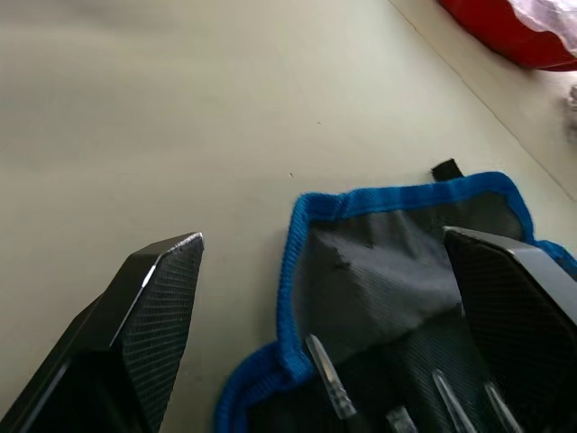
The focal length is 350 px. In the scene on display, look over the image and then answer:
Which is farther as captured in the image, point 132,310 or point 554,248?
point 554,248

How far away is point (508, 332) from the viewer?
70 mm

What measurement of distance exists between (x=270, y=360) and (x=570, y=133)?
1.155 feet

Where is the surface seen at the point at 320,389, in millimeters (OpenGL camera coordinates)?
(9, -48, -96)

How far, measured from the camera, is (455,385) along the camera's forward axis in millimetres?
111

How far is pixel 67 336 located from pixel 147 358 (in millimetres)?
14

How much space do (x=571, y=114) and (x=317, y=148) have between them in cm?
30.9

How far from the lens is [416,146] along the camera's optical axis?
0.670 ft

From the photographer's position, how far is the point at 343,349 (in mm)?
105

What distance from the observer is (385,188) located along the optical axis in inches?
5.78

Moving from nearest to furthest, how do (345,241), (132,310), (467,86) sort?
(132,310) < (345,241) < (467,86)

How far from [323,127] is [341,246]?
7.6 cm

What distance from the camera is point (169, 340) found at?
76mm

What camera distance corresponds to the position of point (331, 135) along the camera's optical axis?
0.583 feet

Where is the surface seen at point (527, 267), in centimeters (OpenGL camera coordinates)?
(4.6, -1.0, -6.6)

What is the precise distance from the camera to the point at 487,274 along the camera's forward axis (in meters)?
0.077

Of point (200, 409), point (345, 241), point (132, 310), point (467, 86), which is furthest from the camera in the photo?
point (467, 86)

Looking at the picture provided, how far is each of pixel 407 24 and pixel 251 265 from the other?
11.21 inches

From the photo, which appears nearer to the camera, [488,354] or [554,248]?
[488,354]

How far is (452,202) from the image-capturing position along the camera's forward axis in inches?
6.61

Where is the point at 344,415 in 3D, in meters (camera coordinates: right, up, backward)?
(0.015, -0.054, -0.094)

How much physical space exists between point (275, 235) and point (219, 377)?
0.053 m

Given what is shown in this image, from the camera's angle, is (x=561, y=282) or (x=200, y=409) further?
(x=200, y=409)
